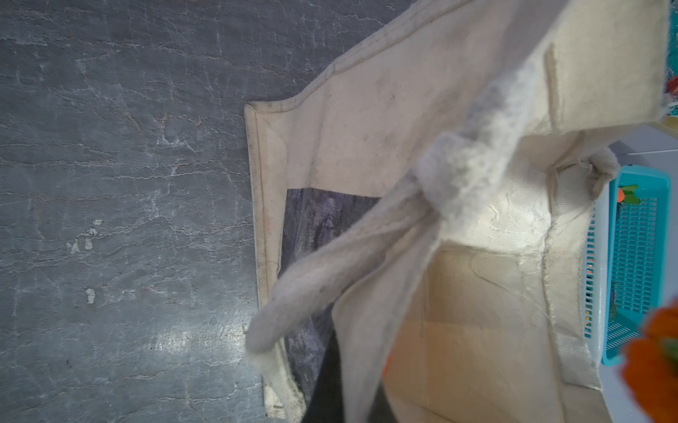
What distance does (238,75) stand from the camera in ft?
0.904

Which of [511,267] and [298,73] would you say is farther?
[298,73]

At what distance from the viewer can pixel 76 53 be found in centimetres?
22.3

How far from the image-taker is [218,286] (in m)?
0.279

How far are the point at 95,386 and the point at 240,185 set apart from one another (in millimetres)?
235

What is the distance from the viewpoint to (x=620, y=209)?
0.578 m

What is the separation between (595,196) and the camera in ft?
0.662

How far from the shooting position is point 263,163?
0.948ft

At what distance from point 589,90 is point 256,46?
30.5 centimetres

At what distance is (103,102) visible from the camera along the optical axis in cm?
23.1

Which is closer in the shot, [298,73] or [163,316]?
[163,316]

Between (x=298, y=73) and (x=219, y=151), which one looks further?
(x=298, y=73)

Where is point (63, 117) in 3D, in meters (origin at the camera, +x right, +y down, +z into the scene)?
(-0.261, -0.079, 0.221)

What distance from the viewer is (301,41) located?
301 millimetres

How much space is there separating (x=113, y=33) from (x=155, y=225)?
179 millimetres

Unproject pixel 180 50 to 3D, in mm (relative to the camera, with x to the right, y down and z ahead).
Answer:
(-173, -158, 253)

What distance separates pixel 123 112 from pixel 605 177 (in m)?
0.436
